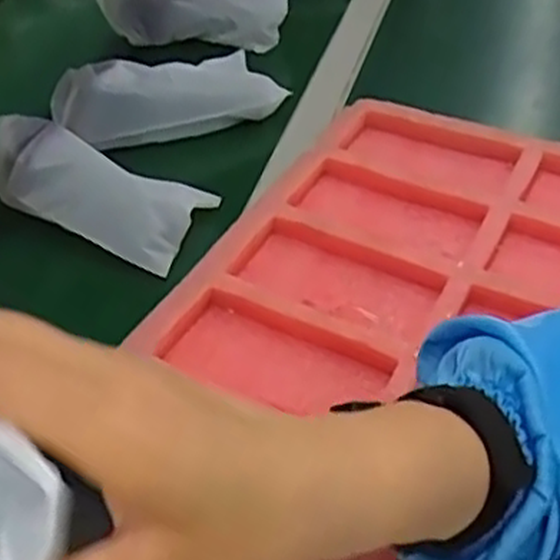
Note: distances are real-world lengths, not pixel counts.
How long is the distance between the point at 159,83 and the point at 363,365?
328 mm

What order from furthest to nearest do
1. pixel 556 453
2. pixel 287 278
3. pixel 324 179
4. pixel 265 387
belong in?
pixel 324 179 → pixel 287 278 → pixel 265 387 → pixel 556 453

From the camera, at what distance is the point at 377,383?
497 millimetres

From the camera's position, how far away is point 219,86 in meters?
0.728

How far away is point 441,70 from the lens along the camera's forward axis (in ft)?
4.021

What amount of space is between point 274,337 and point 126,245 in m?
0.141

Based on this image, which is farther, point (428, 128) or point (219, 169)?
point (219, 169)

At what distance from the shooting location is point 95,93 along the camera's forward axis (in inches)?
27.05

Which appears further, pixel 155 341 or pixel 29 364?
pixel 155 341

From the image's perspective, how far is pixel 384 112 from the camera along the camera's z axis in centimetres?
68.3

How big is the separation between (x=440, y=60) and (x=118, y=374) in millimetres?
1083

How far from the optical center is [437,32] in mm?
1184

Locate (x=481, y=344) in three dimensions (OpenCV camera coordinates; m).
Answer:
(0.093, 0.030, 0.368)

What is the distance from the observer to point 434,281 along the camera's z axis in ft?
1.802

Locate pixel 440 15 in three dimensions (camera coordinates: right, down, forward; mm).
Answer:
(234, -387, 1166)

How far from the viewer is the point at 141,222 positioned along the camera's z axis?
1.980 ft

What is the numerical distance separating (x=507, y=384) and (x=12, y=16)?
2.963ft

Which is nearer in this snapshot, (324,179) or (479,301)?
(479,301)

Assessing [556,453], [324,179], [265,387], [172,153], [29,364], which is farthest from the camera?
[172,153]

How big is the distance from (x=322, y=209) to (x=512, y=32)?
2.092ft

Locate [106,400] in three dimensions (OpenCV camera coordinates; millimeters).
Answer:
(-48, 33, 226)

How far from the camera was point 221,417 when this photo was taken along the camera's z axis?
25.1cm

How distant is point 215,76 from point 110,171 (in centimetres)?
16.9
